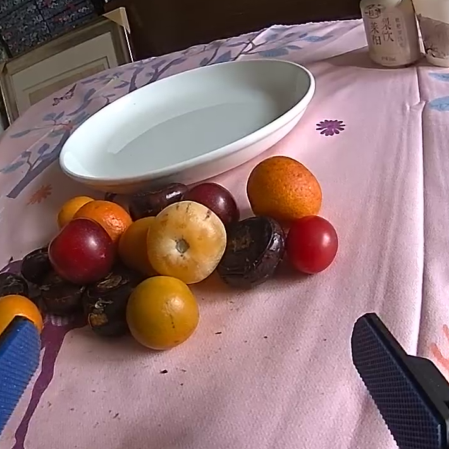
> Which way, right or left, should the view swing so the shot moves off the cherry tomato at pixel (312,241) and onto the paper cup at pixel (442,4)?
Right.
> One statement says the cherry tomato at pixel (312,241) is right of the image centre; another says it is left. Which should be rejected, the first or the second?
The second.
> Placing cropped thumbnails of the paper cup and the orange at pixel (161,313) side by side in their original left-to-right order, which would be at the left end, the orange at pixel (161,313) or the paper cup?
The orange.
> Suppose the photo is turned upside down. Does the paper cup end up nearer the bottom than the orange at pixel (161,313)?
Yes.
